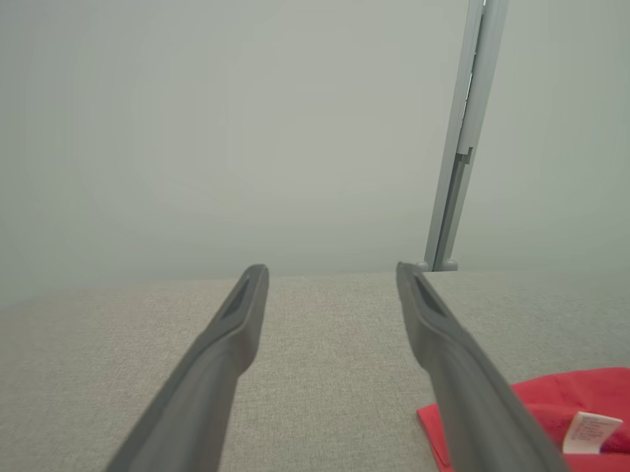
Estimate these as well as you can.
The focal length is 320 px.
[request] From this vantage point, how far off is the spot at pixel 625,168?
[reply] 704 mm
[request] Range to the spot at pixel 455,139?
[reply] 665 mm
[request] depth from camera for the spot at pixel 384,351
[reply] 283 mm
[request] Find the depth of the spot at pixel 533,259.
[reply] 780 mm
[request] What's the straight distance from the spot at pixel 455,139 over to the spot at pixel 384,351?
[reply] 544 mm
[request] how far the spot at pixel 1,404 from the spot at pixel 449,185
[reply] 754 mm
